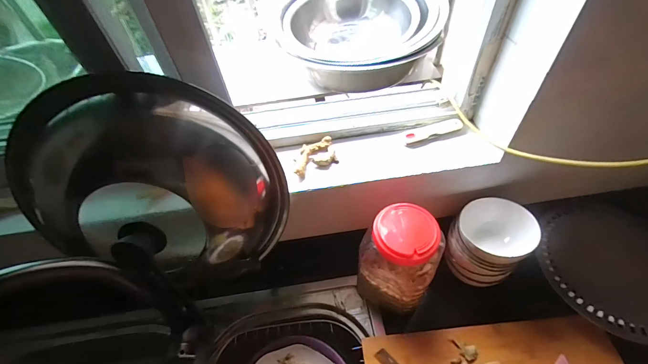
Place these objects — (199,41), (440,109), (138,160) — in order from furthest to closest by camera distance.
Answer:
(440,109), (138,160), (199,41)

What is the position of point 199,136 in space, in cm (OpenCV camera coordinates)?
(-17.6, -6.5, 45.3)

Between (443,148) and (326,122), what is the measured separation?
0.197 metres

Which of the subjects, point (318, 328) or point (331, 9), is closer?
point (318, 328)

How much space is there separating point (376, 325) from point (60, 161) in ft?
1.762

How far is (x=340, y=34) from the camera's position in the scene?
767 mm

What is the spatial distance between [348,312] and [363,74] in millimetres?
481

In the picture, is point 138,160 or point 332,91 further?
point 332,91

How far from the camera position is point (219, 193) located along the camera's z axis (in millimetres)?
480

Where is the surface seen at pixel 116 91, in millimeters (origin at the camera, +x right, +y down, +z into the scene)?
(-263, -115, 406)

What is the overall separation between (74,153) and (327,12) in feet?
1.817

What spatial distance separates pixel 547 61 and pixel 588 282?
1.382 ft

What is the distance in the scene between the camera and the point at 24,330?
60.4cm

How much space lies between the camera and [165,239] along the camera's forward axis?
0.404 metres

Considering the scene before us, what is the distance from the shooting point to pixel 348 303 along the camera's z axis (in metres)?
0.599

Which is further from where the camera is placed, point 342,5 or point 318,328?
point 342,5

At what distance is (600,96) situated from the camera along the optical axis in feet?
1.623

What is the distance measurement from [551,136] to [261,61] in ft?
1.892

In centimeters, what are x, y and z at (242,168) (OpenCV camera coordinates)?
(-12.3, -2.0, 48.2)

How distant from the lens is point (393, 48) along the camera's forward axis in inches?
24.76

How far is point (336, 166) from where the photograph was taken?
516 mm

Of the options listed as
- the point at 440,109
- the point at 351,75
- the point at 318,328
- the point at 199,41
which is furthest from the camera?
the point at 351,75

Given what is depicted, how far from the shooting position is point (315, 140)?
0.532 m
